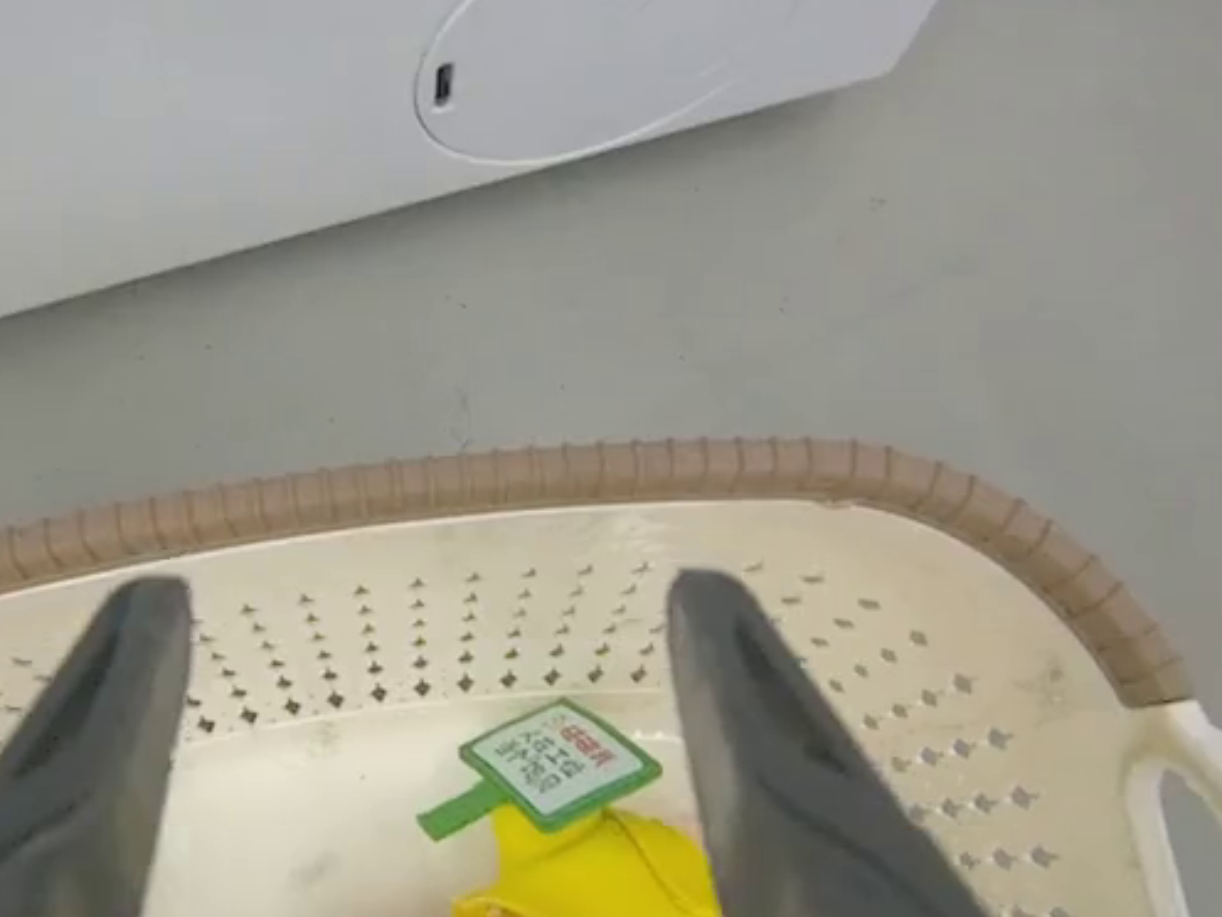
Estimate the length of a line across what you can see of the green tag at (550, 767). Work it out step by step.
Actual size ≈ 5.9 cm
Opposite edges: (421, 825), (624, 735)
Size in the image = sqrt((624 - 421)^2 + (825 - 735)^2) = 222 px
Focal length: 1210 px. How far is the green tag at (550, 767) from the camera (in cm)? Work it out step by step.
Depth = focal length * actual size / size in the image = 1210 * 5.9 / 222 = 32.2 cm
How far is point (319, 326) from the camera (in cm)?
40.3
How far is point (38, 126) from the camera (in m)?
0.289
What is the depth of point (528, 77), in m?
0.331
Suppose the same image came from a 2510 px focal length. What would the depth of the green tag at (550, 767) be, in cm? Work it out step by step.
Depth = focal length * actual size / size in the image = 2510 * 5.9 / 222 = 66.7 cm
